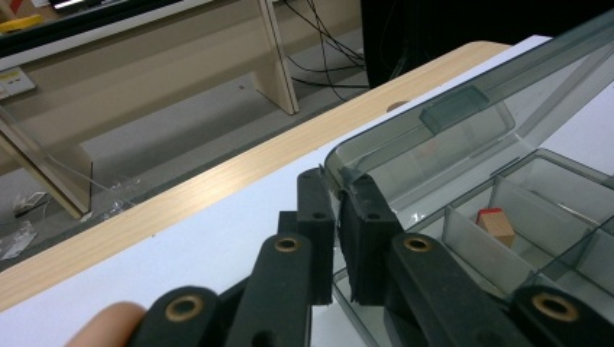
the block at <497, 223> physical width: 2.5 cm
